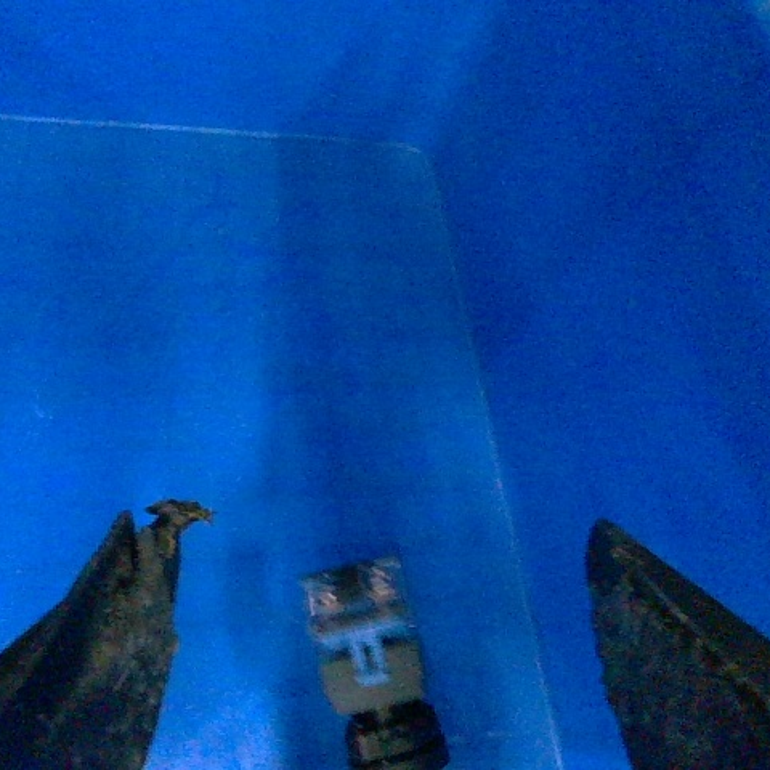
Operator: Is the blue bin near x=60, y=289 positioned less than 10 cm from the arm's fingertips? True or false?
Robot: False
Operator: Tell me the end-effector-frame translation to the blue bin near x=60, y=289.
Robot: 12.6 cm left, then 3.0 cm down, then 18.5 cm forward
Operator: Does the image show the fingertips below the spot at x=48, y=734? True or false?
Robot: False
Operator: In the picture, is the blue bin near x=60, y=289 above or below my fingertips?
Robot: Above
